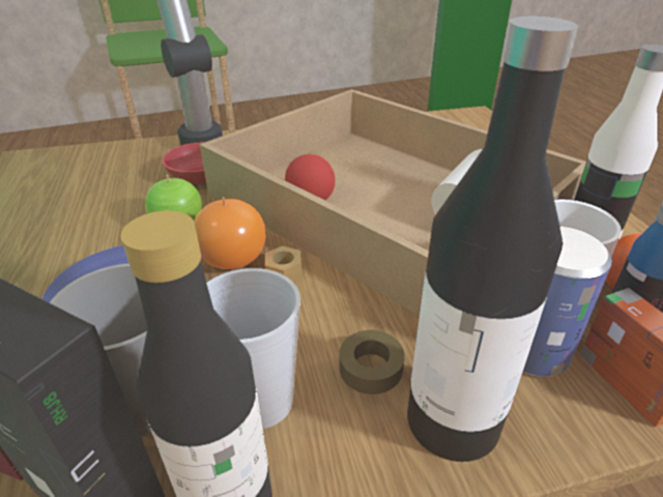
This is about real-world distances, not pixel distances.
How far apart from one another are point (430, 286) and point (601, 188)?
32.1 cm

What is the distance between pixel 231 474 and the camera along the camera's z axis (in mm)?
284

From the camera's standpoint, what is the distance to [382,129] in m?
0.807

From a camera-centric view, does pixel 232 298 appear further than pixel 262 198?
No

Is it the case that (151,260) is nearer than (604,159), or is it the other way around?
(151,260)

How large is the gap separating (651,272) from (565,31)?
286 millimetres

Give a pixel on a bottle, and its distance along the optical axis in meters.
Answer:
[492, 257], 0.261 meters

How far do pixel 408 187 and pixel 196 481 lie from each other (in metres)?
0.511

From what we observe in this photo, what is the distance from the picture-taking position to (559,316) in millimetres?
385

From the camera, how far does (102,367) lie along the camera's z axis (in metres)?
0.261

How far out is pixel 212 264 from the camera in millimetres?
538

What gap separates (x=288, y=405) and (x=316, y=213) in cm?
21.8

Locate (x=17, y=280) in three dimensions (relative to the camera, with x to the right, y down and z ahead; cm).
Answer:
(-34.2, 3.4, 55.1)

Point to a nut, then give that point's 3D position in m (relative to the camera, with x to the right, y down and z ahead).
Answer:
(284, 258), at (-0.053, 0.011, 0.560)

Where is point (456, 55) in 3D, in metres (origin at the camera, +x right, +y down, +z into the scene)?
(0.555, -0.858, 2.176)

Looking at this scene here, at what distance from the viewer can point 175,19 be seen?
0.703 m

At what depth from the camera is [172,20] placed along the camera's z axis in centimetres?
70.3

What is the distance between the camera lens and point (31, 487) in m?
0.352
